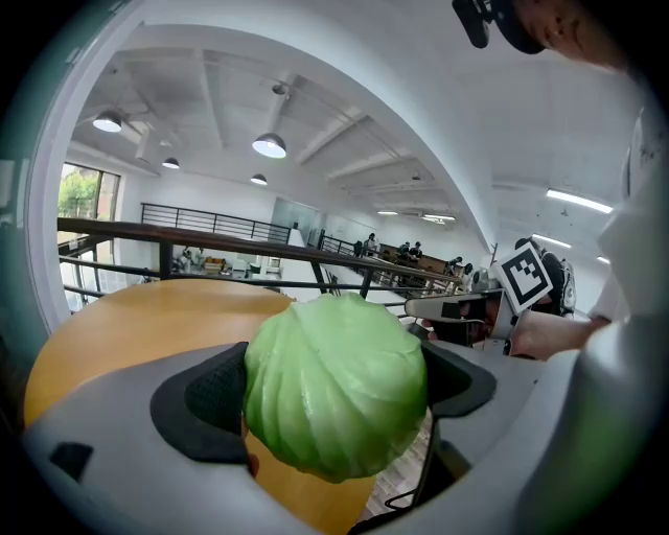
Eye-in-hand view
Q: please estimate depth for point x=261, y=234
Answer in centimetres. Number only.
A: 607.0
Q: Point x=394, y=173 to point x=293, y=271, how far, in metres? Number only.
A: 4.677
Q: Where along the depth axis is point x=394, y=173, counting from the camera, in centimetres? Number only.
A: 445.3
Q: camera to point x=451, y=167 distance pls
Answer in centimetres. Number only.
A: 144.0
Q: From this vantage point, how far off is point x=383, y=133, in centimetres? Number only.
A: 270.1
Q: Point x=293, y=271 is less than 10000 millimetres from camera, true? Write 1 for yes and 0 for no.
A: 1
